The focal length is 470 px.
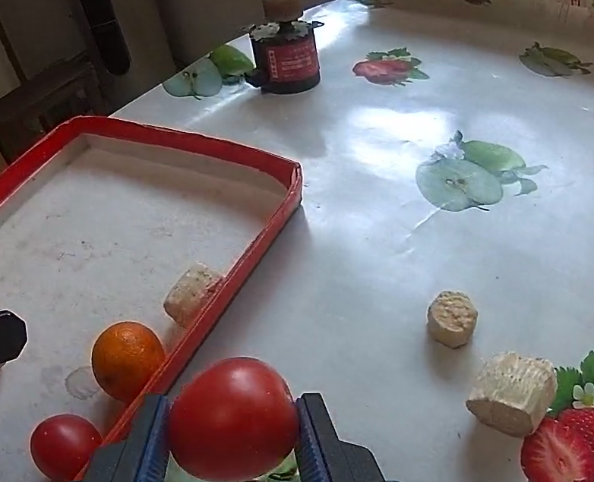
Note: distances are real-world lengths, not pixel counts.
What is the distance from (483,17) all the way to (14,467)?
637 mm

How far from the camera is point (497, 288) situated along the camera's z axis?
23.8 centimetres

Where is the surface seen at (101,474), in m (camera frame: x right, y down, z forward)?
(-0.038, 0.047, 0.079)

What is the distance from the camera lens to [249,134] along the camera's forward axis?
370 millimetres

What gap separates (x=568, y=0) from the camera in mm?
406

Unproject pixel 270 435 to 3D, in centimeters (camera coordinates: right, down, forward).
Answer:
(-0.6, 4.7, 10.7)

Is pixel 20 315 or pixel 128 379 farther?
pixel 20 315

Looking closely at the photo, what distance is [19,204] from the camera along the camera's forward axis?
0.311m

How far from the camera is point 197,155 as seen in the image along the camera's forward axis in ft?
1.044

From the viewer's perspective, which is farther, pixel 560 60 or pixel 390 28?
pixel 390 28

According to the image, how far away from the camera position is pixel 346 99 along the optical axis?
39.7 centimetres

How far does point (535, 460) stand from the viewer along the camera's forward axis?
17.0 cm

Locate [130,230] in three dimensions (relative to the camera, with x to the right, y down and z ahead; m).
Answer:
(-0.106, -0.008, 0.286)

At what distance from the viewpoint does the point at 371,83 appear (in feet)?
1.361

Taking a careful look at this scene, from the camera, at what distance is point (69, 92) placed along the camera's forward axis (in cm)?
138.6

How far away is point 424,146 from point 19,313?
0.298m

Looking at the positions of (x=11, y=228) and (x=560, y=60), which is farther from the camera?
(x=560, y=60)

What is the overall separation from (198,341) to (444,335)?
11.8cm

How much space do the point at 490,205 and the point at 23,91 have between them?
64.40 inches

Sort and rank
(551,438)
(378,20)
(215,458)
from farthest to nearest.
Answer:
(378,20) → (551,438) → (215,458)

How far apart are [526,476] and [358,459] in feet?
0.416

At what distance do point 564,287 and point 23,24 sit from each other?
7.039 ft

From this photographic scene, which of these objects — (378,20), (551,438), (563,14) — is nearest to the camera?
(551,438)
